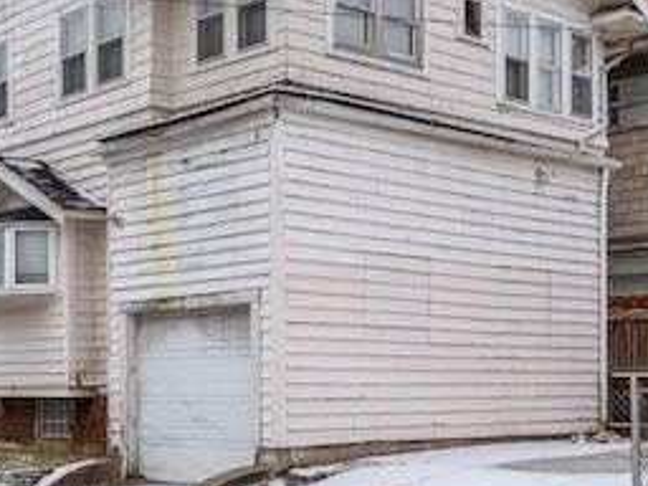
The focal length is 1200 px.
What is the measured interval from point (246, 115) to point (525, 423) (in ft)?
20.1

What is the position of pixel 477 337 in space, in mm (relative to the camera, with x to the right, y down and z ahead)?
(1989, 1247, 15909)

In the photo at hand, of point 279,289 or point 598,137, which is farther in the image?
point 598,137

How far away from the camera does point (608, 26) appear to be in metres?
19.2

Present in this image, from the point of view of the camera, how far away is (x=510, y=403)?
1645cm

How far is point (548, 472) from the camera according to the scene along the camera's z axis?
12.4 metres

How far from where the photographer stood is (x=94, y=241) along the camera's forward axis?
16376mm

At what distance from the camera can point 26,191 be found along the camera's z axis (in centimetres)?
1605

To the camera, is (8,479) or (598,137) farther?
(598,137)

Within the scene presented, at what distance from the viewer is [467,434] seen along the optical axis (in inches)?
617

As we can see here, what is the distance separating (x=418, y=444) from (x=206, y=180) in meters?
4.16

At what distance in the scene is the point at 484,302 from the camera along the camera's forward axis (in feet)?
52.9

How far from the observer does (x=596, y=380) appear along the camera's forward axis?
17.9 m

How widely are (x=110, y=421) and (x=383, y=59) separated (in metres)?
5.82

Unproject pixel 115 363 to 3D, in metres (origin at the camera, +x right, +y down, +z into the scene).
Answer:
(-2.68, 1.54, 15.25)

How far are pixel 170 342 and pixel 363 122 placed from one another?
3572mm

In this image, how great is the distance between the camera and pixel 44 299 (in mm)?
16411

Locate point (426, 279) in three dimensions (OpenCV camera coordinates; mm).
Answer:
(1272, 465, 15215)

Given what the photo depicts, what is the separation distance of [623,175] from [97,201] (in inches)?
450

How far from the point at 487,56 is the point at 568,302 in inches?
146
